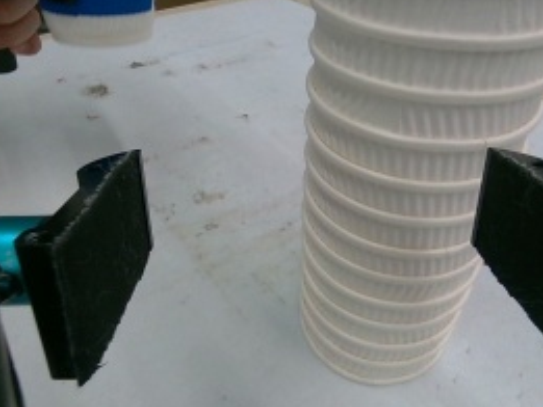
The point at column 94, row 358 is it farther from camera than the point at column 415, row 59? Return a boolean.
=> False
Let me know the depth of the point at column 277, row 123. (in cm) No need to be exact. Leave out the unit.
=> 40
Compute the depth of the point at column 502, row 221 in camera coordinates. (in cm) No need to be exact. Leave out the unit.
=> 10
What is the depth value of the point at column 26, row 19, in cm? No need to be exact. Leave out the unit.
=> 30
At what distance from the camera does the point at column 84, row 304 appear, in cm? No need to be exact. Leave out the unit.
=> 8
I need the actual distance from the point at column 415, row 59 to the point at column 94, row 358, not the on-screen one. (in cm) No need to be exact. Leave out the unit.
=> 10
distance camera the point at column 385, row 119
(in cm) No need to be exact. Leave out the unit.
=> 13
